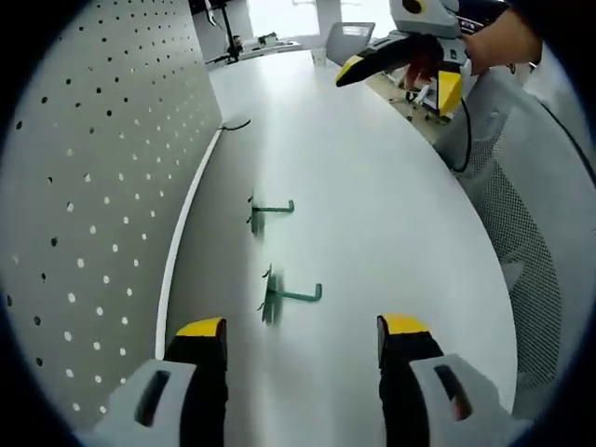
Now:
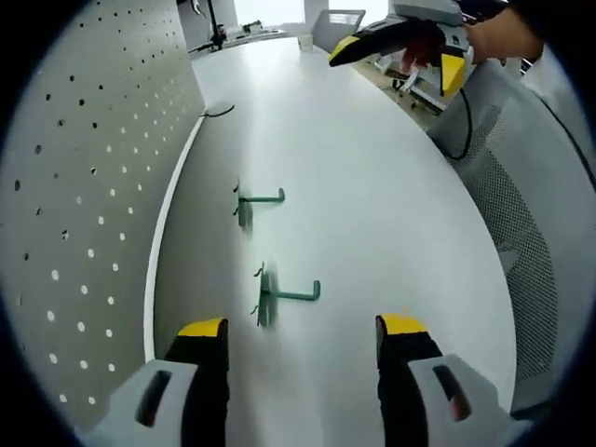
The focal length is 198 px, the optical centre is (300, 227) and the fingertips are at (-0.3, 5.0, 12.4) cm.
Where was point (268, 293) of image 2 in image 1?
[274, 293]
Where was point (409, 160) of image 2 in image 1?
[413, 173]
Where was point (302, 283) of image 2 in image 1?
[307, 286]
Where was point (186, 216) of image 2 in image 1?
[203, 224]
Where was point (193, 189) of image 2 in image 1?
[209, 200]
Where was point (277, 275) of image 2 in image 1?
[284, 277]
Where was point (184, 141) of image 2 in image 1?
[203, 153]
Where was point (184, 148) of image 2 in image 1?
[202, 161]
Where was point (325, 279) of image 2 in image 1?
[328, 283]
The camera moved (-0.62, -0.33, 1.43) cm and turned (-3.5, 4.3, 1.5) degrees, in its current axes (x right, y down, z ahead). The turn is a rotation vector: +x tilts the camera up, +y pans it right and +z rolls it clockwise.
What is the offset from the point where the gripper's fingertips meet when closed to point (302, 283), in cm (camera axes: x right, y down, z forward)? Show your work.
Match in image 1: (307, 286)
Lens distortion: small
Without the rotation = (307, 286) rotated by (3.5, -4.3, -1.5) degrees = (293, 273)
Parallax in y = 273 - 283 = -10 px
Pixels from centre = 273 - 227 = 46 px
Depth = (focal length * move down - pixels from centre * move ahead) / parallax = (198 * (-0.33) - 46 * 1.43) / (-10) = (-65.34 - 65.78) / (-10) = -131.12 / (-10) = 13.1 cm
Right of the camera = (x - centre x) * depth / focal length = (302 - 300) * 13.1 / 198 = 0.1 cm
Down from the camera = (y - centre y) * depth / focal length = (283 - 227) * 13.1 / 198 = 3.7 cm
From the fingertips = (right, down, depth) - fingertips = (0.1, 3.7, 13.1) - (-0.3, 5.0, 12.4) = (0.4, -1.3, 0.7) cm
Between the fingers? maybe
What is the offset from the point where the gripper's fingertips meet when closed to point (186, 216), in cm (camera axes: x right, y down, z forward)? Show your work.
Match in image 1: (203, 224)
Lens distortion: too large to triangulate
Depth ~ 17.5 cm
Right of the camera ~ -11.4 cm
Down from the camera ~ -1.1 cm
From the fingertips = (right, down, depth) - fingertips = (-11.4, -1.1, 17.5) - (-0.3, 5.0, 12.4) = (-11.1, -6.1, 5.1) cm
Between the fingers? no
